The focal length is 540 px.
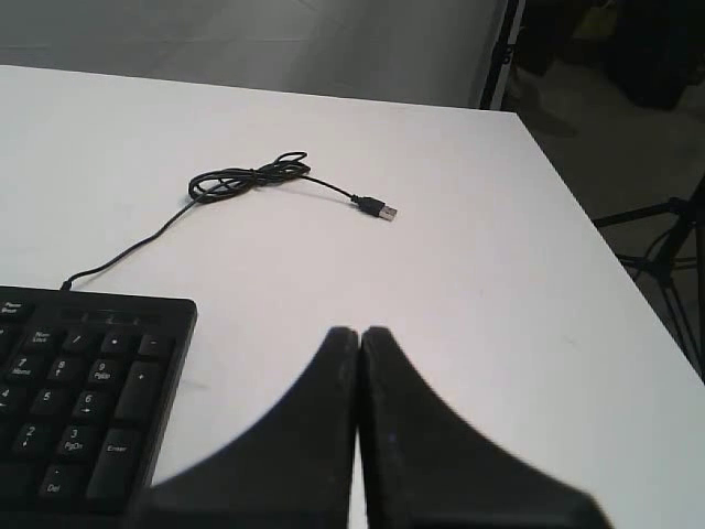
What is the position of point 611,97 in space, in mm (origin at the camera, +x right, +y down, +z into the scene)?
(1388, -772, 2924)

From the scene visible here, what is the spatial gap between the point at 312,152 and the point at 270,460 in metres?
0.48

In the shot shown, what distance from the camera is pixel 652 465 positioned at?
1.005ft

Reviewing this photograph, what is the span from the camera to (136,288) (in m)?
0.36

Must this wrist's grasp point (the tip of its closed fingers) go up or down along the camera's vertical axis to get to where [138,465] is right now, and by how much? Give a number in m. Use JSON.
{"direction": "down", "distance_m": 0.065}

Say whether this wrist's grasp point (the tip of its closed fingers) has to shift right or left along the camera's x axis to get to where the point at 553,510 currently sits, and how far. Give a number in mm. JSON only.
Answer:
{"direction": "right", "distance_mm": 17}

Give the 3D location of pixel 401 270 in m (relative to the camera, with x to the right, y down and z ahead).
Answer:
(0.038, 0.022, 0.411)

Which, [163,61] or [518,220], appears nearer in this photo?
[518,220]

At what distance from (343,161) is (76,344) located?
0.31 meters

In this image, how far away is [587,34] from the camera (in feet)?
10.17

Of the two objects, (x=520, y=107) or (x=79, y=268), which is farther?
(x=520, y=107)

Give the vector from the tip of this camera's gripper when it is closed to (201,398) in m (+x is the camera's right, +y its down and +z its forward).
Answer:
(-0.085, 0.053, 0.183)

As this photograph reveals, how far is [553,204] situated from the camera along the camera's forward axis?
516mm

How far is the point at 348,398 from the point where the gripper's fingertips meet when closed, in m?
0.04

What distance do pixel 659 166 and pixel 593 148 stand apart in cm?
27.9

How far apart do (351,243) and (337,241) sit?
0.01m

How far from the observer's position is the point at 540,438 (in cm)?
31.1

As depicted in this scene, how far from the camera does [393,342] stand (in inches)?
4.16

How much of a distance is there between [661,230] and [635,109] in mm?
1213

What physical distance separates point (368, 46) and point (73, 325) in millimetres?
899

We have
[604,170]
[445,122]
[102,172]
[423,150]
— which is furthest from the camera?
[604,170]

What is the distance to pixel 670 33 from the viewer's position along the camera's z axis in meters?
2.76

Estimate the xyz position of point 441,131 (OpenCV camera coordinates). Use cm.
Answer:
(10.0, -12.4, 61.0)

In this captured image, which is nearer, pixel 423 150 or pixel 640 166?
pixel 423 150

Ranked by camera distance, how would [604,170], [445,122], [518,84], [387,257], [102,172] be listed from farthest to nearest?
[518,84] > [604,170] > [445,122] > [102,172] > [387,257]

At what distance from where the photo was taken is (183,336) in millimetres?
297

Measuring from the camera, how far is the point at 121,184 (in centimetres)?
45.0
